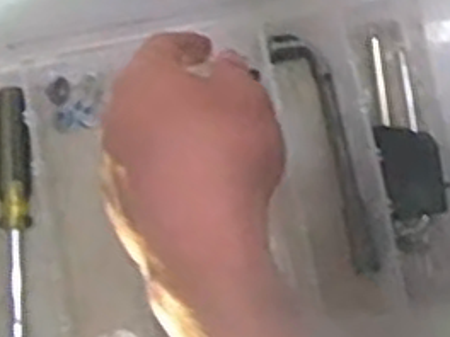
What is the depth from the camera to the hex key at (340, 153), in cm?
57.0
